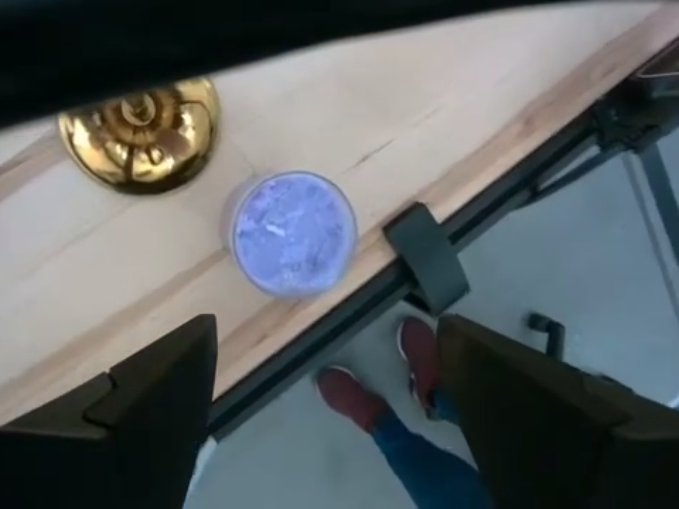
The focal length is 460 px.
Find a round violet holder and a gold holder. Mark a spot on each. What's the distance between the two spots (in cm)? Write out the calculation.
Round violet holder: at (290, 233), depth ≈ 18.6 cm
Gold holder: at (139, 139), depth ≈ 19.1 cm
Gap across the image ≈ 7.5 cm
Depth gap = 19.1 − 18.6 = 0.5 cm
Distance = √(gap across the image² + depth gap²) = √(7.5² + 0.5²) = 7.5 cm
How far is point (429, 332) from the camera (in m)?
1.081
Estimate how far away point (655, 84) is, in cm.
23.4
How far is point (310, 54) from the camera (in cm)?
21.1
